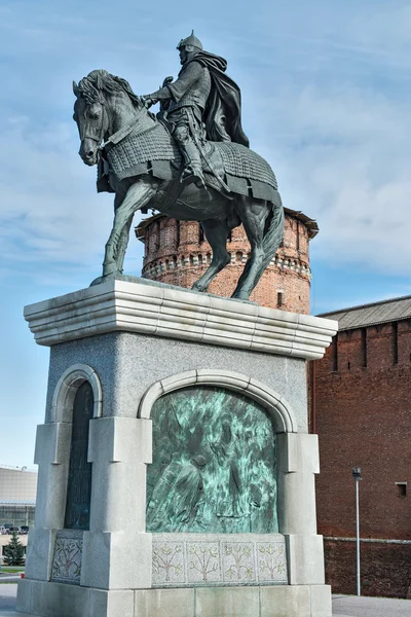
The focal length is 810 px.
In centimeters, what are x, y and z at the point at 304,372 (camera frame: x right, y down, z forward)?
(95, 62, 778)

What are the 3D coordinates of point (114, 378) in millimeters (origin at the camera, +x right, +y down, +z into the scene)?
(-731, 566, 6504)

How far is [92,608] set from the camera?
6031 mm

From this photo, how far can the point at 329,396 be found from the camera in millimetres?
34688

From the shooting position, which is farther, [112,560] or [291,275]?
[291,275]

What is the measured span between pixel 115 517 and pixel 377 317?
29.3m

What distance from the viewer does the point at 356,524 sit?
105 ft

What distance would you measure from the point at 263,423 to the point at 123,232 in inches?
84.6

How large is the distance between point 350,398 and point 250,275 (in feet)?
87.2

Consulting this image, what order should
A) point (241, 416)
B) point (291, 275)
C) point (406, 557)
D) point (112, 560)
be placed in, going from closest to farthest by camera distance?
point (112, 560) < point (241, 416) < point (406, 557) < point (291, 275)

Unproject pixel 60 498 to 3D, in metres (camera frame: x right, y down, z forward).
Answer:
(-1.23, 1.60, 6.84)

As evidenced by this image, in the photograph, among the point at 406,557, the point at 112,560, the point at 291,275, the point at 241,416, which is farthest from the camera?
the point at 291,275

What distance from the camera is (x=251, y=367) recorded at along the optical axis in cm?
738

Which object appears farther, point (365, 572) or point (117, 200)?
point (365, 572)

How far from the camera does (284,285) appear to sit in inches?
1479

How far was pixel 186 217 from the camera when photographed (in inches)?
317

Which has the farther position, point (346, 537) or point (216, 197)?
point (346, 537)

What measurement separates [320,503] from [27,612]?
28.7 m

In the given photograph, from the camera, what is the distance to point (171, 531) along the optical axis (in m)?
6.61

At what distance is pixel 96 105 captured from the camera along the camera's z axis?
7.27 meters

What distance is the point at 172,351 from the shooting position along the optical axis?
6.87 meters

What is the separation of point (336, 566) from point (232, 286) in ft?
41.3

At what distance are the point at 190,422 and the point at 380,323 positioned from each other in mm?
26944
